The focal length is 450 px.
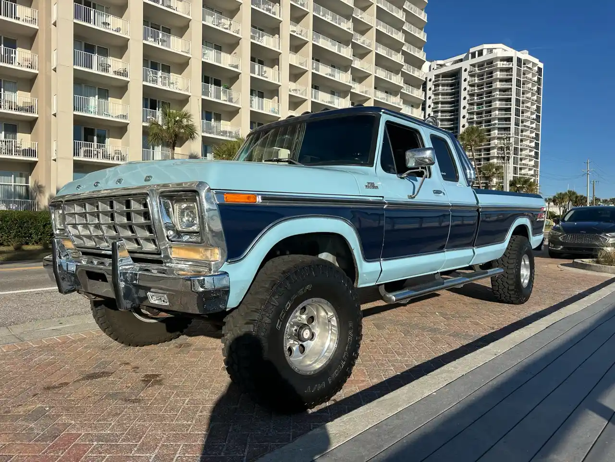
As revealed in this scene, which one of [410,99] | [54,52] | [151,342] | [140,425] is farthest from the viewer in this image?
[410,99]

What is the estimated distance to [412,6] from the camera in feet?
178

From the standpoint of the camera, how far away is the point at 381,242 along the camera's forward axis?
3889 mm

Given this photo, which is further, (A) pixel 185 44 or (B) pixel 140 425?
(A) pixel 185 44

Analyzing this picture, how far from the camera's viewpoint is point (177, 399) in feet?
10.7

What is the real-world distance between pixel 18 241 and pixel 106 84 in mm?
12186

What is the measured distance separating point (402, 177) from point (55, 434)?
11.0 feet

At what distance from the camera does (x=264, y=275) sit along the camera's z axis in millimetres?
2922

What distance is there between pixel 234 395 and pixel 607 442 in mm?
2321

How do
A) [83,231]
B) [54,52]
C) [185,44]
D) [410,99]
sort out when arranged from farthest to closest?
1. [410,99]
2. [185,44]
3. [54,52]
4. [83,231]

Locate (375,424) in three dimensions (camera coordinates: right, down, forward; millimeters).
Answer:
(368, 1055, 2475)

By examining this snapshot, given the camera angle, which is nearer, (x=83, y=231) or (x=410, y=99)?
(x=83, y=231)

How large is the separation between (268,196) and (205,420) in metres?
1.51

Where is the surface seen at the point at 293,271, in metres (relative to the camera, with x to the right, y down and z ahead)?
(-0.09, 0.26, 2.96)

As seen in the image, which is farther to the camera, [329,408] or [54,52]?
[54,52]

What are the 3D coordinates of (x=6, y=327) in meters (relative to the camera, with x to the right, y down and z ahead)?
(-3.36, 1.08, 5.07)

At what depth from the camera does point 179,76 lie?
29.3 metres

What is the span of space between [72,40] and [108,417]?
26379 millimetres

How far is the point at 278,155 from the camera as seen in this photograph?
460 cm

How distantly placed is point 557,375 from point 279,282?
83.7 inches

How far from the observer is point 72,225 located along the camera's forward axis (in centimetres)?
359

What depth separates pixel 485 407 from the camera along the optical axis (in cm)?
270

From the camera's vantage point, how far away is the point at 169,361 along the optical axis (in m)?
4.06
